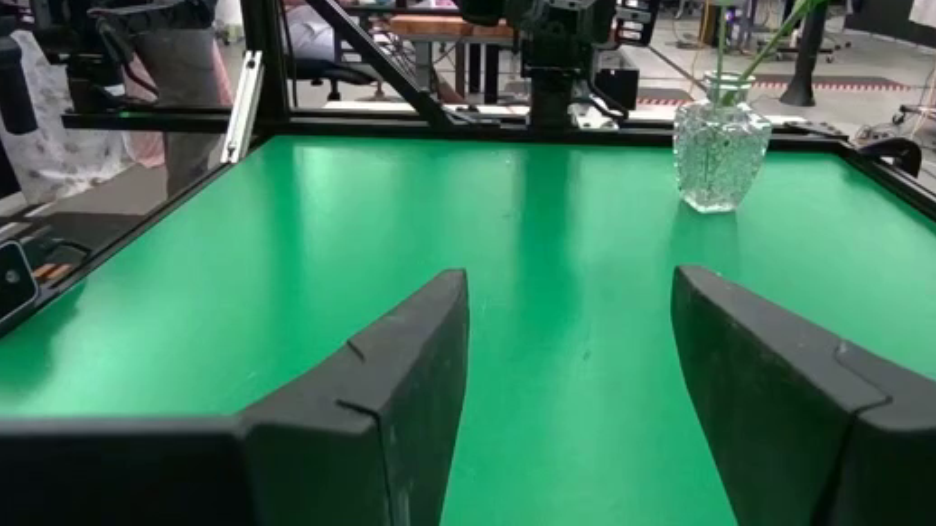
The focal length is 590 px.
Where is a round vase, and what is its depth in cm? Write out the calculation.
Position in the image: (720, 156)
Endpoints: (680, 195), (748, 103)
Apparent size = sqrt((748 - 680)^2 + (195 - 103)^2) = 114 px
Real size ≈ 10.9 cm
Distance = focal length * real size / apparent size = 590 * 10.9 / 114 = 56.4 cm
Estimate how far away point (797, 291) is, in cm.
45.0
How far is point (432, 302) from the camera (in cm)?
8.9
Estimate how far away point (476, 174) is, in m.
0.67
